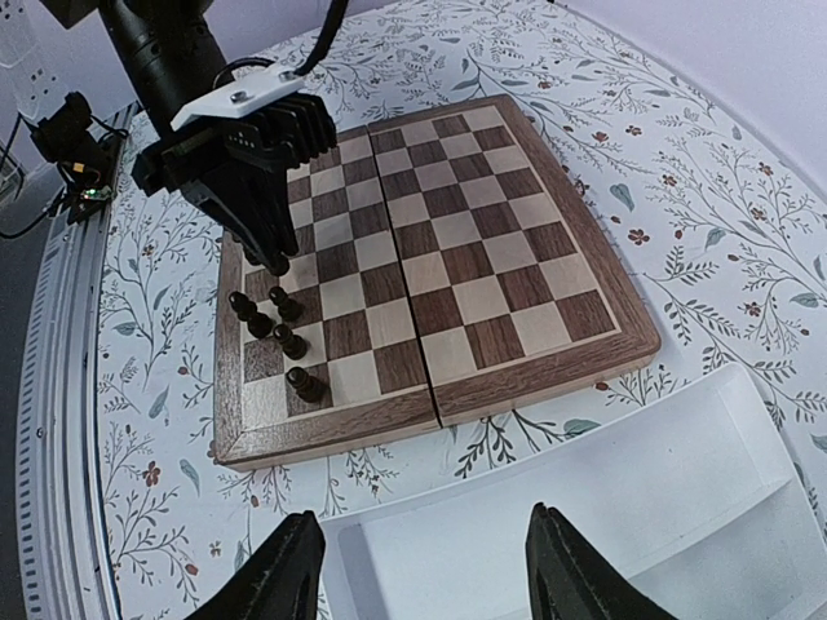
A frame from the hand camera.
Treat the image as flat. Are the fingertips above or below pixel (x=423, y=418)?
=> Below.
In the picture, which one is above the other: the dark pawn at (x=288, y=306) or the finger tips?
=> The dark pawn at (x=288, y=306).
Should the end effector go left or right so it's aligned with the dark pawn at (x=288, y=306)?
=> left
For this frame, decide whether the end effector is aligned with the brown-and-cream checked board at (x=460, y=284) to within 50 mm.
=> Yes.
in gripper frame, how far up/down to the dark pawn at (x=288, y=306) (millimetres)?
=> 33 down
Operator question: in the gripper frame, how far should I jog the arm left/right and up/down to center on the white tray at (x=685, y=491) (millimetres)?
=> 158 right; 101 down
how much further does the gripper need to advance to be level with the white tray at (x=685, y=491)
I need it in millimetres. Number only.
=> 82
